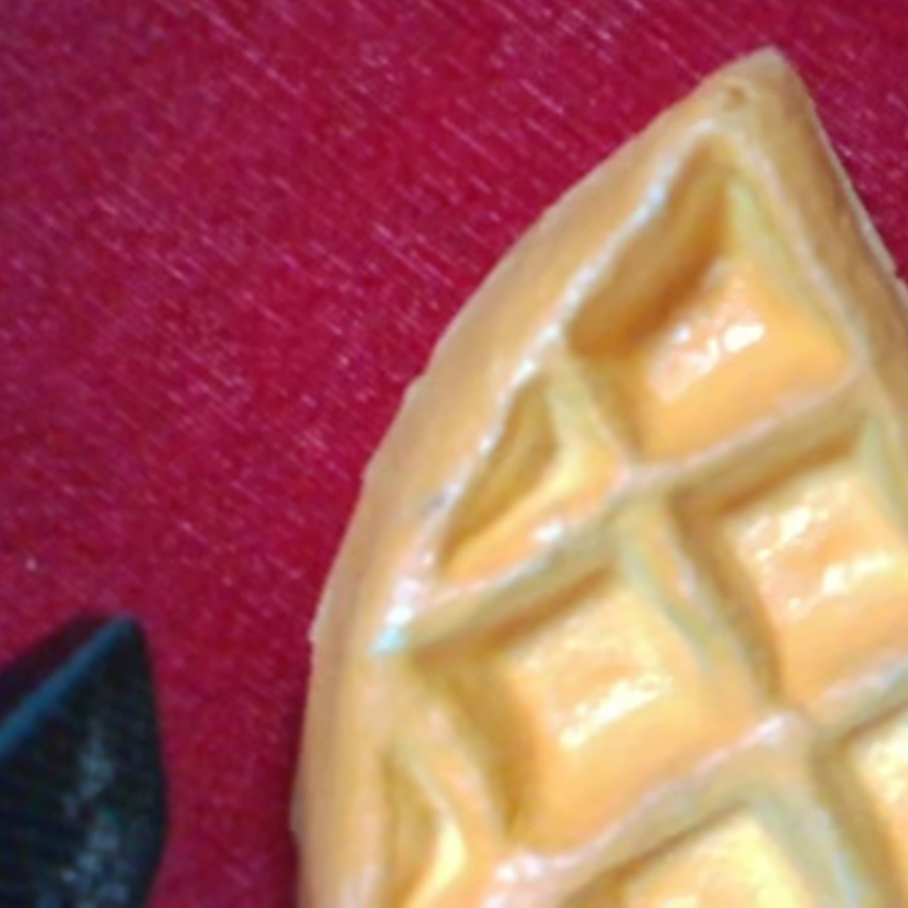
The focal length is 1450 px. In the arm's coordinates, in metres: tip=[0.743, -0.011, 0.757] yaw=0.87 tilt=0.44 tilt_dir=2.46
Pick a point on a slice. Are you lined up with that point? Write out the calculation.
Slice: pixel (703, 616)
Going straight down, the gripper lands at: (725, 710)
Error right in the picture ≈ -0.002 m
Error up in the picture ≈ 0.007 m
Picture right, in the arm's axes = (cos(yaw), sin(yaw)) = (cos(0.87), sin(0.87)) = (0.645, 0.764)
Picture up, in the arm's axes = (-sin(yaw), cos(yaw)) = (-0.764, 0.645)
Move = error right * picture right + error up * picture up = -0.002 * (0.645, 0.764) + 0.007 * (-0.764, 0.645) = (-0.007, 0.003) m
New position = tip + move = (0.743, -0.011) + (-0.007, 0.003) = (0.736, -0.008) m
Distance to move = sqrt((-0.007)^2 + 0.003^2) = 0.008 m
Lined up (within 0.02 m)? 0.008 < 0.02, so yes
